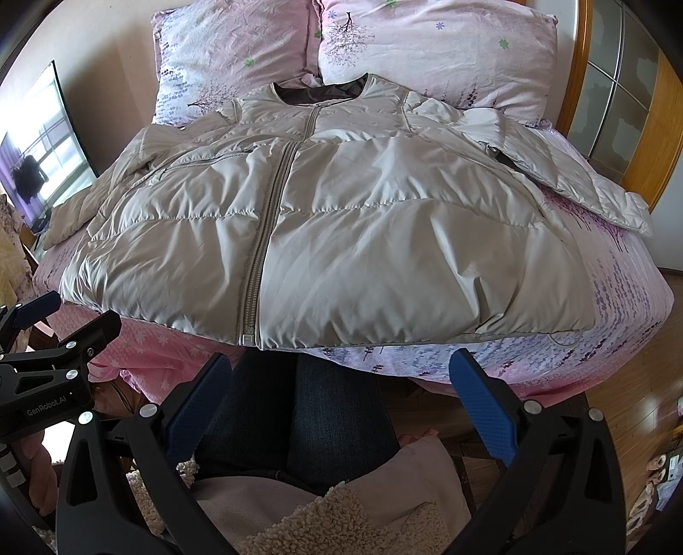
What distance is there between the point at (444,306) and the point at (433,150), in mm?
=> 156
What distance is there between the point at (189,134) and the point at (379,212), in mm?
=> 436
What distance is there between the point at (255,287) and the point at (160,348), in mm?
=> 475
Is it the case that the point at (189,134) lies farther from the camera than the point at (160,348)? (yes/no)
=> No.
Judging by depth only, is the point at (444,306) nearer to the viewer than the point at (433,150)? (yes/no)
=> Yes.
